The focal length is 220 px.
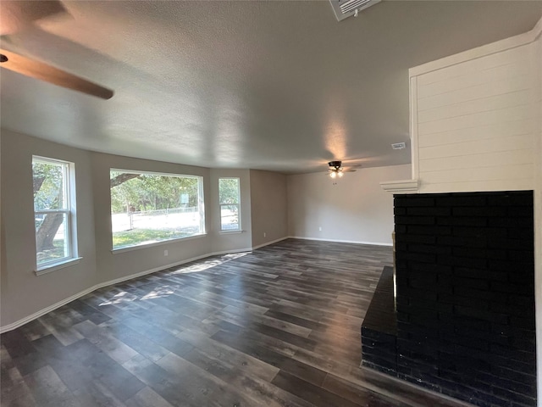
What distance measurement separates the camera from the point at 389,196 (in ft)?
20.4

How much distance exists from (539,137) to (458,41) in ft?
2.36

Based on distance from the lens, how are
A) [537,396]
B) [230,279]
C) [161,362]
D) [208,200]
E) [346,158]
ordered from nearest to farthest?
1. [537,396]
2. [161,362]
3. [230,279]
4. [346,158]
5. [208,200]

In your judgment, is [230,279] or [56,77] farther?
[230,279]

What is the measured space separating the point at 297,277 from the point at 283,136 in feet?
8.35

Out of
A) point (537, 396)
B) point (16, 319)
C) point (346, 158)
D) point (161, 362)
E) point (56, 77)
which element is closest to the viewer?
point (56, 77)

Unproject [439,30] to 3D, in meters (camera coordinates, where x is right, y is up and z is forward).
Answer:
(0.93, 0.95, 1.21)

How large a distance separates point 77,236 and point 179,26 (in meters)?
3.79

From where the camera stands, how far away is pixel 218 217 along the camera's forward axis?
19.7 feet

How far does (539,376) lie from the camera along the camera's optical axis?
4.29 feet

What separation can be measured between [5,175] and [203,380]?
10.6ft

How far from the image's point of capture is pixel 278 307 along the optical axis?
2.96 m

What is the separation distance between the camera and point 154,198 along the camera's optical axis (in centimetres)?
484

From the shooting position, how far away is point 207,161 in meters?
4.93

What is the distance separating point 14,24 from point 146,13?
2.15ft

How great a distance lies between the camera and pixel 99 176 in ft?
12.7

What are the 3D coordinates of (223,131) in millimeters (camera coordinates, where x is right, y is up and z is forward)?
(-600, 914, 2816)

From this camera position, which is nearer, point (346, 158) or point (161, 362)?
point (161, 362)

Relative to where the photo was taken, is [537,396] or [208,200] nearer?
[537,396]

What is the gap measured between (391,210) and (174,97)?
6243mm

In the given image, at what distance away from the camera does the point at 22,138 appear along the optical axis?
2768mm

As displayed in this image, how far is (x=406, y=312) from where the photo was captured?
66.3 inches

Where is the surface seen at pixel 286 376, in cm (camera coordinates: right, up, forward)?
(13, -142, 181)
